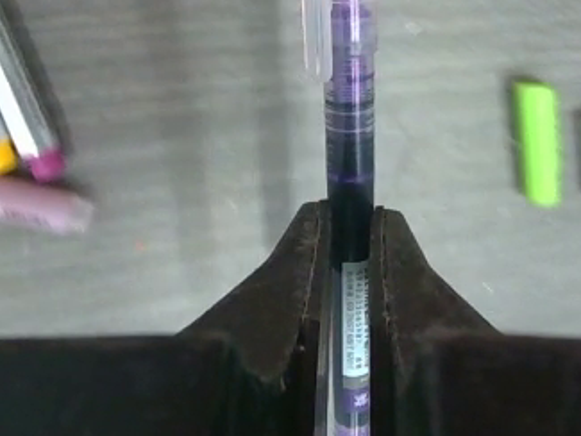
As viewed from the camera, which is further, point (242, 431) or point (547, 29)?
point (547, 29)

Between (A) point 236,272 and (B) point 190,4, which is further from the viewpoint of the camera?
(A) point 236,272

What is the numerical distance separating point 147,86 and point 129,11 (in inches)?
0.84

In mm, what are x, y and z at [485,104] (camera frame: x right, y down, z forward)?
(64, -37, 223)

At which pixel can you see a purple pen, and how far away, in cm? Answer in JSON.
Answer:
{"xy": [351, 140], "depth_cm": 13.3}

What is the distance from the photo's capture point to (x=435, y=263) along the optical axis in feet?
0.787

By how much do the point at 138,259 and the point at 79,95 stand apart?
2.07 inches

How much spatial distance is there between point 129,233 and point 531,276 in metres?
0.140

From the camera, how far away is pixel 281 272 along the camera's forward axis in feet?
0.345

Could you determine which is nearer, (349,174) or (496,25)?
(349,174)

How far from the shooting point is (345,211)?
13.8cm

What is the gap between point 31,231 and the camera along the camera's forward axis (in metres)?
0.210

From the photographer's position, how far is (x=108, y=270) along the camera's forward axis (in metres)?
0.218

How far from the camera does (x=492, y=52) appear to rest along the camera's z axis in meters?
0.218

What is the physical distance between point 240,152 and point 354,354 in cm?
9.2

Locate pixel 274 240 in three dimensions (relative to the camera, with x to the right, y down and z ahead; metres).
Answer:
(-0.005, 0.007, 0.225)

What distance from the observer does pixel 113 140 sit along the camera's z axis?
8.07 inches

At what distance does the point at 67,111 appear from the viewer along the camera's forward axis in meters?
0.200
